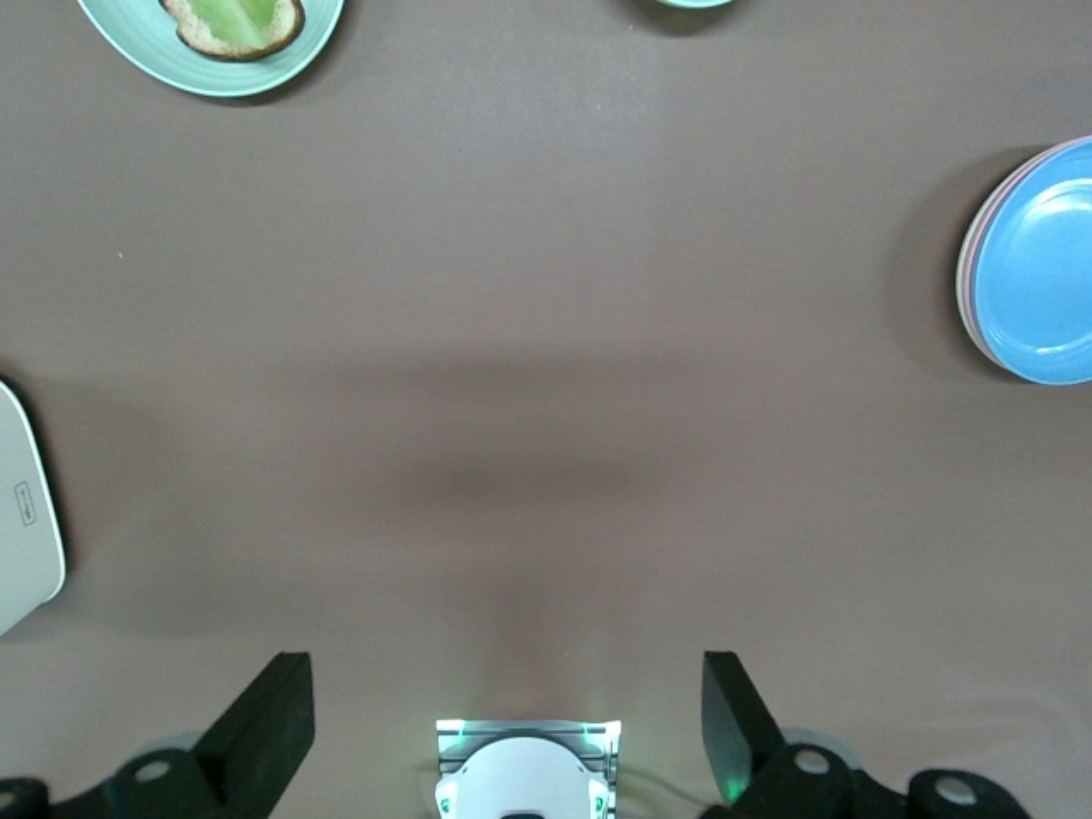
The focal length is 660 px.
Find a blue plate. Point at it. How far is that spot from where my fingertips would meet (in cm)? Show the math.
Where the fingertips would meet: at (509, 666), depth ≈ 16.4 cm
Blue plate: at (1033, 272), depth ≈ 56.0 cm
Forward = object depth − fingertip depth = 56.0 − 16.4 = 39.6 cm
Right of the fingertips ≈ 42.2 cm
Down from the fingertips ≈ -18.6 cm
Distance = √(forward² + right² + down²) = √(39.6² + 42.2² + (-18.6)²) = 60.8 cm
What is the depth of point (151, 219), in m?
0.53
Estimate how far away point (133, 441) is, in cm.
58.8
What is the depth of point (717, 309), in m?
0.57
